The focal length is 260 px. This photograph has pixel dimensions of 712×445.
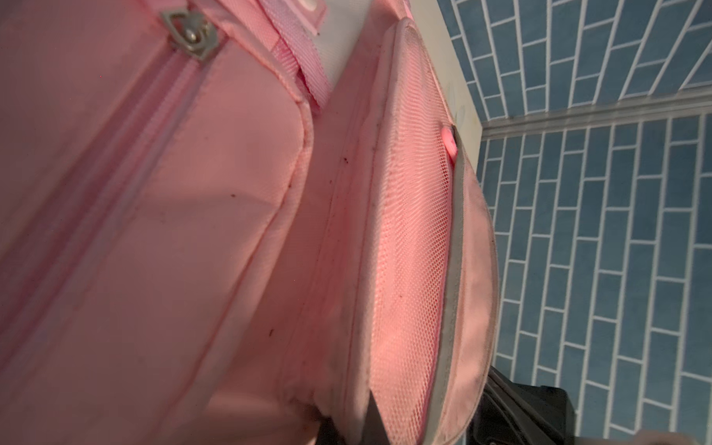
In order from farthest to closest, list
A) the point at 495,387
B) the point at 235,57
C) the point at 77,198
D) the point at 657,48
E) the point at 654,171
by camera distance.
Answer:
1. the point at 654,171
2. the point at 657,48
3. the point at 495,387
4. the point at 235,57
5. the point at 77,198

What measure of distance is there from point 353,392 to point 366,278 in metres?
0.033

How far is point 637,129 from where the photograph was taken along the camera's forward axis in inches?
23.53

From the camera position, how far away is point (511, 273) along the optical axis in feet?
2.157

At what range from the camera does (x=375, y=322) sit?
0.089 metres

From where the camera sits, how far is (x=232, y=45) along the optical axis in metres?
0.082

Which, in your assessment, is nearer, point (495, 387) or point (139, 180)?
point (139, 180)

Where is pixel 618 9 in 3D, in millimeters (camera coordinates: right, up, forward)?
(388, 292, 433)

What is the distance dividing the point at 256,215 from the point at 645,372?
0.772 meters

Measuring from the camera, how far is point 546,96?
62.5 cm

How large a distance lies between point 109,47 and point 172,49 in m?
0.013

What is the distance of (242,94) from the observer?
8.2 centimetres

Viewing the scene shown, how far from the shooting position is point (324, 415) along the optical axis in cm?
7.4

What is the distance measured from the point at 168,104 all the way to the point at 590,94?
31.21 inches

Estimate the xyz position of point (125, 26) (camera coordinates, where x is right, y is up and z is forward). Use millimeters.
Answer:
(-57, 45, 68)

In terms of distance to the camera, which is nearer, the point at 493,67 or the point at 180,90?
the point at 180,90

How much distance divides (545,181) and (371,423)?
2.517ft

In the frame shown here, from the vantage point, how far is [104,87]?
0.214 ft

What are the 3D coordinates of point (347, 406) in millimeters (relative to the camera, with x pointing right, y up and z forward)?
(-3, -50, 71)

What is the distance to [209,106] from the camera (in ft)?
0.244

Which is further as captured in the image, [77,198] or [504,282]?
[504,282]

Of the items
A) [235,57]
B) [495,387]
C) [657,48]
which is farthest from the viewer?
[657,48]
